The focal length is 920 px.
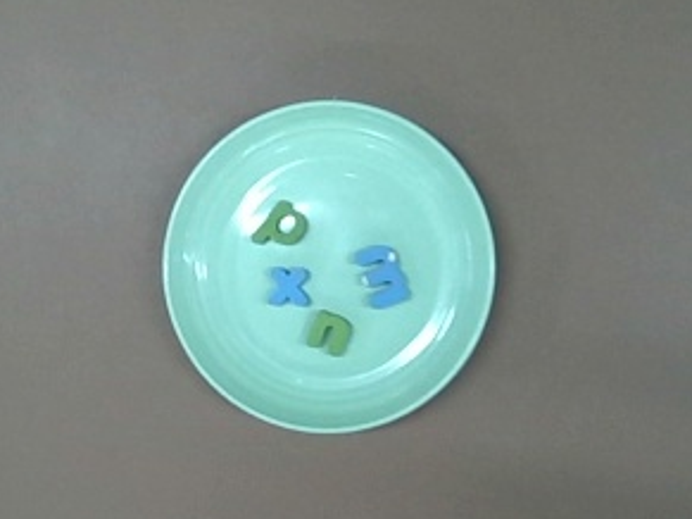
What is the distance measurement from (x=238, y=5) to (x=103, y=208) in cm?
15.4

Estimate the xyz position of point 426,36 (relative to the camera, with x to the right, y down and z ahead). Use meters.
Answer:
(0.047, -0.134, 0.579)

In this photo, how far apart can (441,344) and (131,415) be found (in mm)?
206

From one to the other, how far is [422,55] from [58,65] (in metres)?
0.233

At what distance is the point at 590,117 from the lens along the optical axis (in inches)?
22.57

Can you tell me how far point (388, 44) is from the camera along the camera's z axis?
0.581m

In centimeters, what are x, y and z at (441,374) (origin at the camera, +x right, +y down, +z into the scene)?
(5.6, 7.0, 55.7)

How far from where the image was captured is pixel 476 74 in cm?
57.7

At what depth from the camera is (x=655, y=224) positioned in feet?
1.873

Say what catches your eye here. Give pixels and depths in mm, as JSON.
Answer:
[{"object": "green plate", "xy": [317, 396], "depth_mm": 574}]

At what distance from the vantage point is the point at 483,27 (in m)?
0.577

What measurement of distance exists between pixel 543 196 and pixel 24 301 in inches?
13.34

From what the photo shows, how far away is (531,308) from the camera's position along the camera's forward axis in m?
0.576

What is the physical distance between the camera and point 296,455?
586mm

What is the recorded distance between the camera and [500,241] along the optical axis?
577 mm
